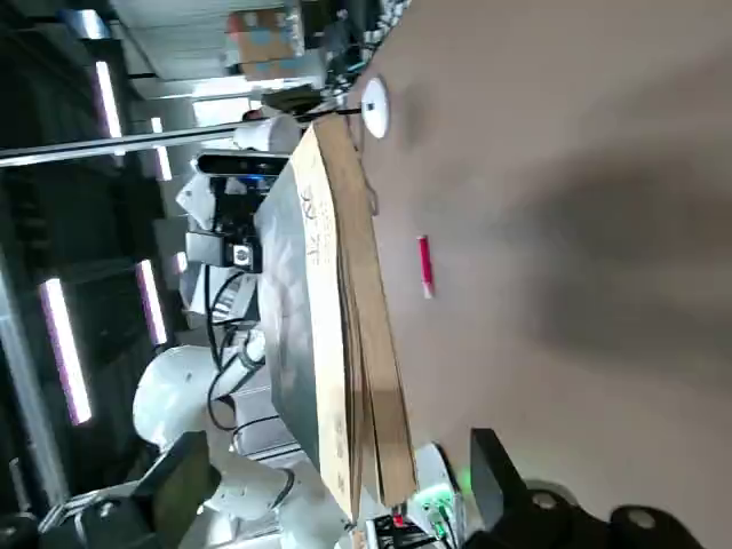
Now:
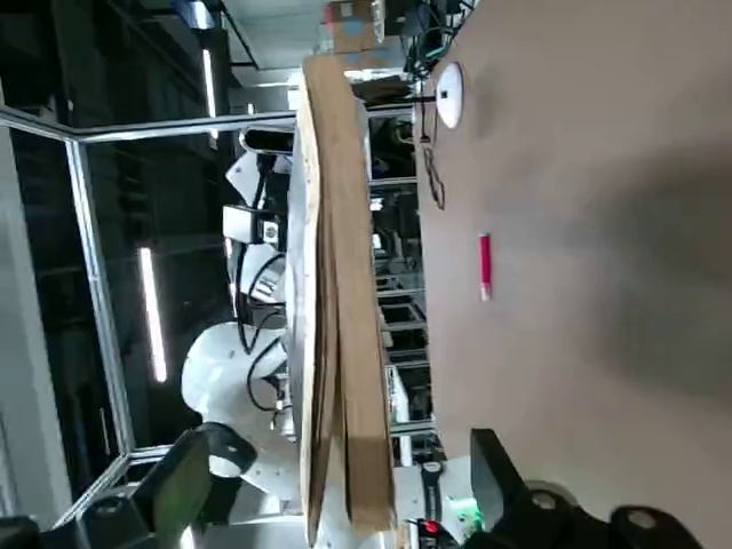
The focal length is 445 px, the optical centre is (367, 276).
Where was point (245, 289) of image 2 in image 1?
[205, 311]
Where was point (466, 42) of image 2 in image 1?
[386, 58]
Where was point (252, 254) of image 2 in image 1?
[213, 276]
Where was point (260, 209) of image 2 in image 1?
[220, 232]
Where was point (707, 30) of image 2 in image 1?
[604, 60]
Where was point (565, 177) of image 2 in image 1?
[496, 181]
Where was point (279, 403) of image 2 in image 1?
[238, 422]
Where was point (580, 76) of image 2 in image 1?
[502, 92]
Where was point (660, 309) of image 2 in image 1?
[590, 290]
